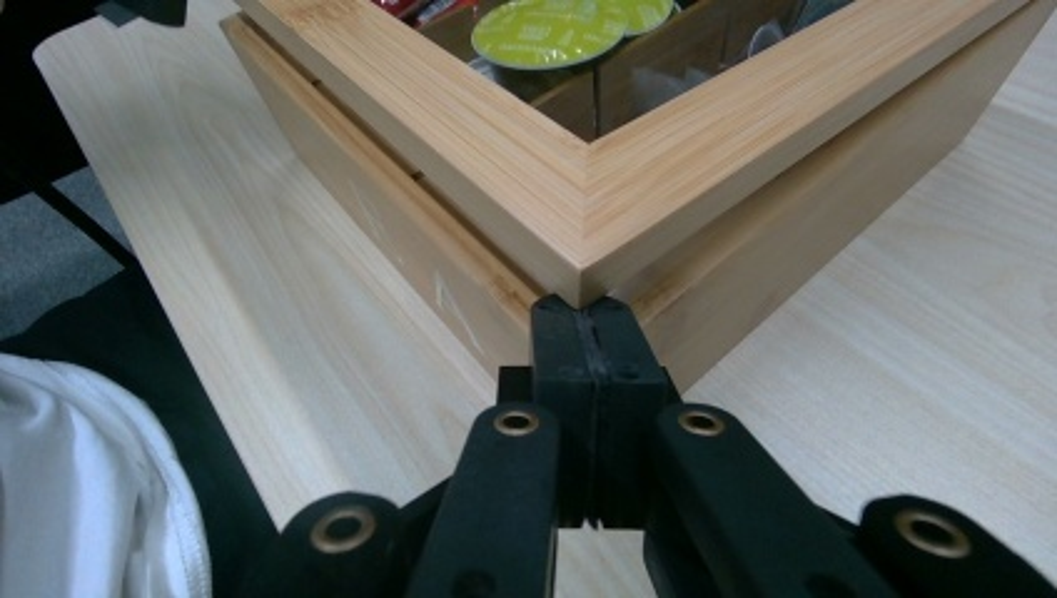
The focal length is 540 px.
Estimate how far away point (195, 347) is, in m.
0.225
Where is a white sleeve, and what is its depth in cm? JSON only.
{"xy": [88, 497], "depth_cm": 19.6}
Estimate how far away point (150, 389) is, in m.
0.285
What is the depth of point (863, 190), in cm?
17.7
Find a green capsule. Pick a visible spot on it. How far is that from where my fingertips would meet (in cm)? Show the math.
Where the fingertips would meet: at (570, 330), depth ~ 11.2 cm
Green capsule: at (544, 33), depth ~ 18.0 cm
Ahead = object depth - fingertip depth = 18.0 - 11.2 = 6.8 cm
Right of the fingertips ~ -0.3 cm
Down from the fingertips ~ -9.5 cm
Straight-line distance = sqrt(ahead**2 + right**2 + down**2) = sqrt(6.8**2 + (-0.3)**2 + (-9.5)**2) = 11.7 cm
